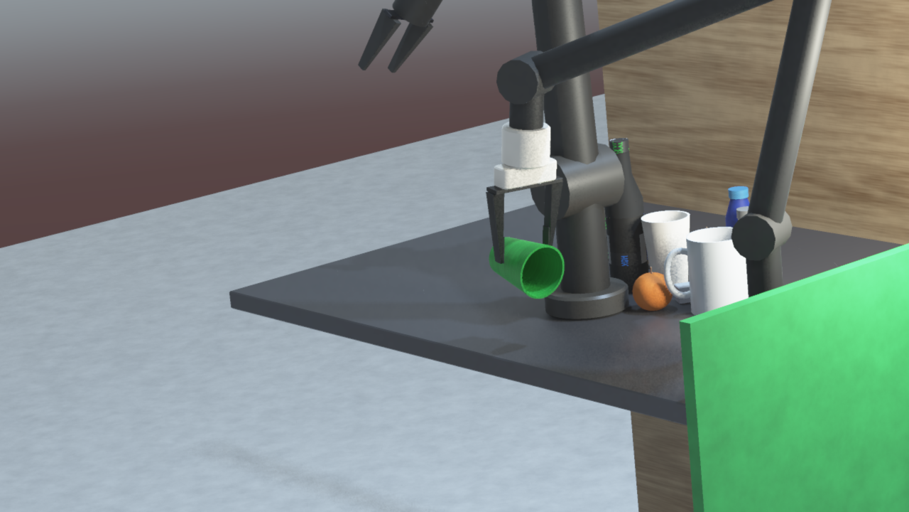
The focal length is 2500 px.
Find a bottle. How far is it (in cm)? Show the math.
Location: (626, 225)
Edges: (618, 138), (630, 290)
Size in the image = √((630 - 618)² + (290 - 138)²) = 152 px
Actual size ≈ 23.6 cm
Distance = focal length × actual size / size in the image = 2500 × 23.6 / 152 = 388.2 cm
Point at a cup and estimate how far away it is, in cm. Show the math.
Location: (530, 267)
Edges: (504, 245), (559, 284)
Size in the image = √((559 - 504)² + (284 - 245)²) = 67 px
Actual size ≈ 9.7 cm
Distance = focal length × actual size / size in the image = 2500 × 9.7 / 67 = 361.9 cm
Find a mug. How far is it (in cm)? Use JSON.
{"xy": [710, 270], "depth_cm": 364.4}
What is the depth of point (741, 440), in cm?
331.0
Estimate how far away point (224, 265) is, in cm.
776.6
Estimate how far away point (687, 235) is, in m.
3.686
